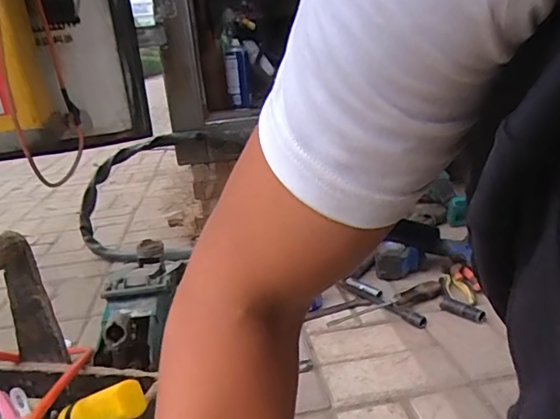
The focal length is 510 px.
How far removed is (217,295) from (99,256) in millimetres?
1019

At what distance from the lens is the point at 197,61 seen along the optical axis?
1262 millimetres

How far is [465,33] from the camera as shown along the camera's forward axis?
17.1 cm

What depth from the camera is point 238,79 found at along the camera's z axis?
133.2 cm

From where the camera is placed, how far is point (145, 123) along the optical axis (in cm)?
109.5

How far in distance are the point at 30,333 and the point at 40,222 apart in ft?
3.437

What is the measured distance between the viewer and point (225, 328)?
0.912ft

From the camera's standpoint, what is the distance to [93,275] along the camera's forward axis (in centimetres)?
115.3

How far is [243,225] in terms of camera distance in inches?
11.03

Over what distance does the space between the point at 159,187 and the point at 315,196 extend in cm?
166.3

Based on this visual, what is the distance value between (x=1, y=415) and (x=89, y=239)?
66.2 cm

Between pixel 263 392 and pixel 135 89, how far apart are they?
3.049ft

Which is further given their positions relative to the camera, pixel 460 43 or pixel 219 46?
pixel 219 46

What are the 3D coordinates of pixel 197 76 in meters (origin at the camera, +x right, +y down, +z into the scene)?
(-0.203, -0.330, 1.279)

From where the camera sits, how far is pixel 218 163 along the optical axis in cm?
127.9

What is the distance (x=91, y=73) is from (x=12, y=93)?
0.602ft

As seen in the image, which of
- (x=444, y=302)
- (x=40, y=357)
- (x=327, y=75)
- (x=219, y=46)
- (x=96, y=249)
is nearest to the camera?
(x=327, y=75)

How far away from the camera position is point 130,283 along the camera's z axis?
80.9cm

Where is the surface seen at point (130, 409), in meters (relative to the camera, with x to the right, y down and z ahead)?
(-0.152, 0.203, 0.515)

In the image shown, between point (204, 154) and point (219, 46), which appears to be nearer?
point (204, 154)

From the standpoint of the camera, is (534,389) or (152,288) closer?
(534,389)

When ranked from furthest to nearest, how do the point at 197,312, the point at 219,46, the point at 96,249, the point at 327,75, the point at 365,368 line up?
the point at 219,46, the point at 96,249, the point at 365,368, the point at 197,312, the point at 327,75

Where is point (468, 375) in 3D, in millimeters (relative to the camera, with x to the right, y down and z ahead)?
(263, 231, 701)
